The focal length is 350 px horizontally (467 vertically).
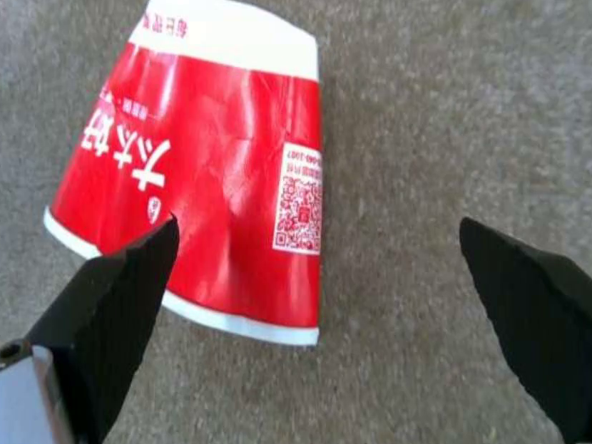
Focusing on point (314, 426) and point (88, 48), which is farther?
point (88, 48)

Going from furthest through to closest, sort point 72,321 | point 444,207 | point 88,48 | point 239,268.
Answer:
1. point 88,48
2. point 444,207
3. point 239,268
4. point 72,321

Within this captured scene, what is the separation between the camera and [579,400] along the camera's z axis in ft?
0.243

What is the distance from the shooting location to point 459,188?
0.182 meters

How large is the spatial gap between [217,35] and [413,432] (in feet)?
0.547

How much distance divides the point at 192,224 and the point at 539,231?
170 millimetres

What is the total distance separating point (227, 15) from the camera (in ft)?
0.516

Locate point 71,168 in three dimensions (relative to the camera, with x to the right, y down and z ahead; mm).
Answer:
(-118, -21, 180)

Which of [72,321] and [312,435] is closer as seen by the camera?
[72,321]

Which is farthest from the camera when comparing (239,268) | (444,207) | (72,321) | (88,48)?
(88,48)

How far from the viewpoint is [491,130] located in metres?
0.186

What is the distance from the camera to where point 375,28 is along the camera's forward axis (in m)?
0.204

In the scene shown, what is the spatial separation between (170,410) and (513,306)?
16.0 cm

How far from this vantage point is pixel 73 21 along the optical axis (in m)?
0.229

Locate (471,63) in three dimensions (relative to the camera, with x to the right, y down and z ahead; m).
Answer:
(0.098, -0.066, 0.194)

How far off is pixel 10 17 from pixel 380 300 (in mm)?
280

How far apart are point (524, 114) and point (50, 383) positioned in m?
0.218

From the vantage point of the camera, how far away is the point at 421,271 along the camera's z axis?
177 millimetres

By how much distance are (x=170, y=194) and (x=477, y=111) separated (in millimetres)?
162

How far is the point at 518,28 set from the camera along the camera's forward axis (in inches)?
7.67

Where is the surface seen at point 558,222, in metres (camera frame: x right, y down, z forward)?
(0.132, 0.000, 0.174)

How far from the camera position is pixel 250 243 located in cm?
15.2
